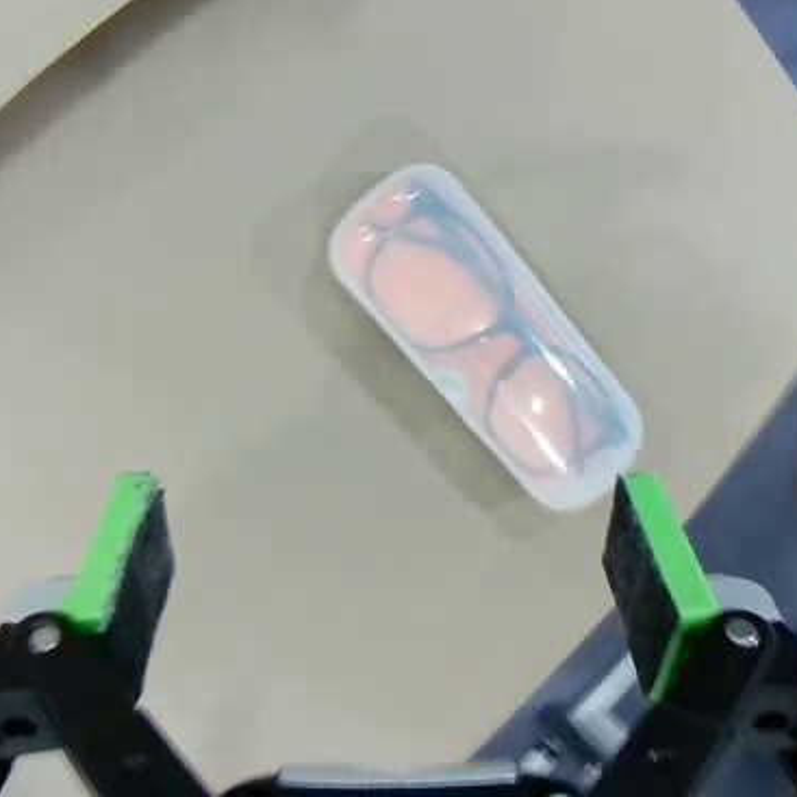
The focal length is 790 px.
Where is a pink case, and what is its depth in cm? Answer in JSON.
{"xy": [487, 337], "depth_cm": 33.5}
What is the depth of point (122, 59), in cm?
27.9
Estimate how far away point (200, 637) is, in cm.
29.8
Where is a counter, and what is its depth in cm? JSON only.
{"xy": [74, 296], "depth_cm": 27.7}
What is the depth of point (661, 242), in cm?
36.9
